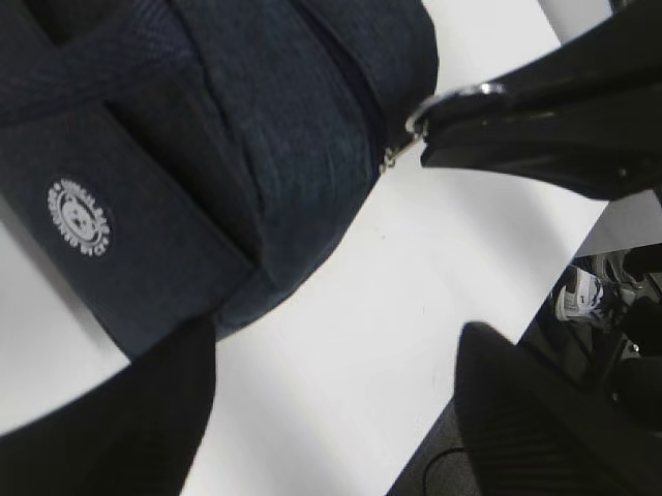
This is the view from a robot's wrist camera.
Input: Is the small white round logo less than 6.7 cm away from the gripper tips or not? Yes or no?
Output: no
